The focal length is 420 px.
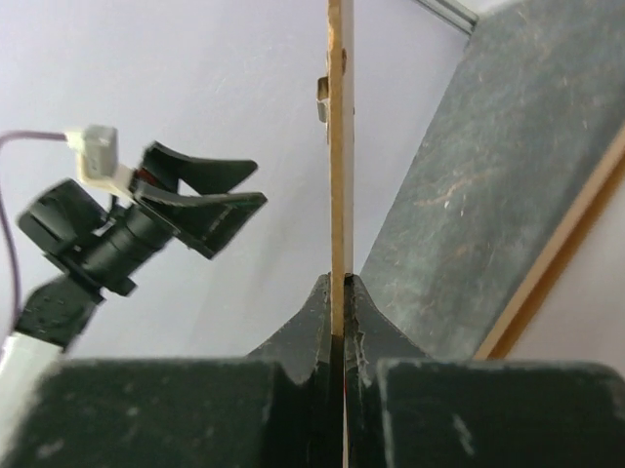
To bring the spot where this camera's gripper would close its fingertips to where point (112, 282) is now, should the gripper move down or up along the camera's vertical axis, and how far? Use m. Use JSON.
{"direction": "down", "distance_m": 0.036}

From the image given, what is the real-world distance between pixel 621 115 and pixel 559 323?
191 mm

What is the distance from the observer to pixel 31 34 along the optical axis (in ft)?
2.26

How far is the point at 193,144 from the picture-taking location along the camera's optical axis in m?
0.76

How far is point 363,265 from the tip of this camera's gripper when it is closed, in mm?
626

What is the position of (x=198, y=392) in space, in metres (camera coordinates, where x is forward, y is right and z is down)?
(0.033, -0.009, 0.012)

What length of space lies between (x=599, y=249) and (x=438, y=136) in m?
0.40

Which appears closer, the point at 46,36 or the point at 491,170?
the point at 491,170

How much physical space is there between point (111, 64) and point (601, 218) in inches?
28.83

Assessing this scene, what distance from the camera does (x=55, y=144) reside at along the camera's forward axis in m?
0.73

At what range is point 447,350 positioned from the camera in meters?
0.45

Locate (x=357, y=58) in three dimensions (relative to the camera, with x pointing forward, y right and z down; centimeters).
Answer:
(76.4, 8.4, -31.9)

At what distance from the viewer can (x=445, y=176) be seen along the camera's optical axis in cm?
60.5

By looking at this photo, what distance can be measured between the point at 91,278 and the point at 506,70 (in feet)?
1.91

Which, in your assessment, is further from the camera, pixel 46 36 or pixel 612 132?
pixel 46 36

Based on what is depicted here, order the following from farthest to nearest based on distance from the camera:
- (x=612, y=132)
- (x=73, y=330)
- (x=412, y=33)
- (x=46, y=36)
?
(x=412, y=33), (x=46, y=36), (x=73, y=330), (x=612, y=132)

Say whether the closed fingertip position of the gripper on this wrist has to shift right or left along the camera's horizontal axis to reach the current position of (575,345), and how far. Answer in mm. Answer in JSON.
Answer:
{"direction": "right", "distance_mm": 191}

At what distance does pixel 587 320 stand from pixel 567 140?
0.19 metres

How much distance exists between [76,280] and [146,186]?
0.493 ft

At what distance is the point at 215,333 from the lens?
85.2 centimetres

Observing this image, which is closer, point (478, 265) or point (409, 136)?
point (478, 265)

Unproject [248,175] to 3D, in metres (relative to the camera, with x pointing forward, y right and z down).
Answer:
(0.527, -0.077, -0.072)

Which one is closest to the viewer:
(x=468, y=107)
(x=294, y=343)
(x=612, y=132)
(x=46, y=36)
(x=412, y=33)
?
(x=294, y=343)

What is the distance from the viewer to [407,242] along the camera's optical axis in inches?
25.06

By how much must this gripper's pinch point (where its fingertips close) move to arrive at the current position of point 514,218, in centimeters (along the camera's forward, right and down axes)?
(28.0, 20.3, -3.3)

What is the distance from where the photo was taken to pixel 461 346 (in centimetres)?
43.0

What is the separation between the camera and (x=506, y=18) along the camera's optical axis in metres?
0.61
